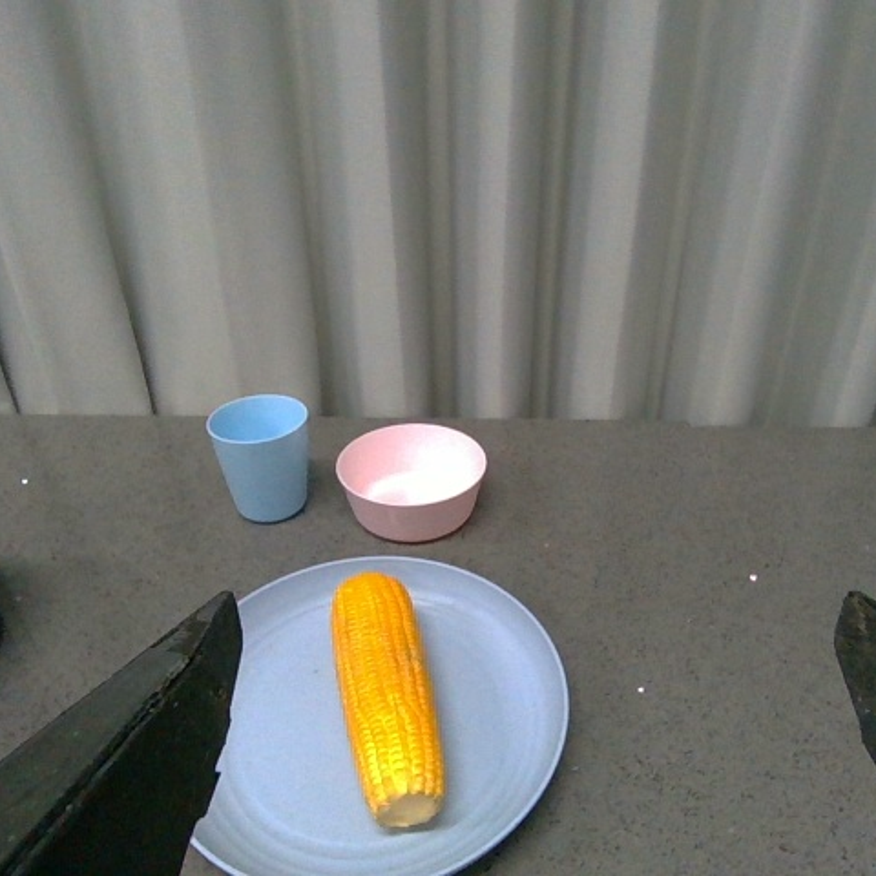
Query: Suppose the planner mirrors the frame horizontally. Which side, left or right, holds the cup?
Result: right
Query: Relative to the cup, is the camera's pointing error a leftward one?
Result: no
